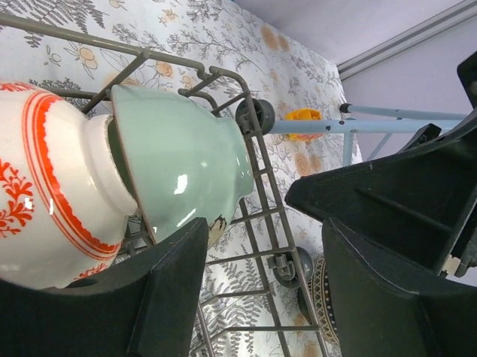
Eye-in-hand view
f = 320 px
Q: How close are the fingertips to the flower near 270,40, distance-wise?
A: approx 41 centimetres
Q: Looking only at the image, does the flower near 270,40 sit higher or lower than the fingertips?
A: higher
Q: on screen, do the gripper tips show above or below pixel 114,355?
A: above
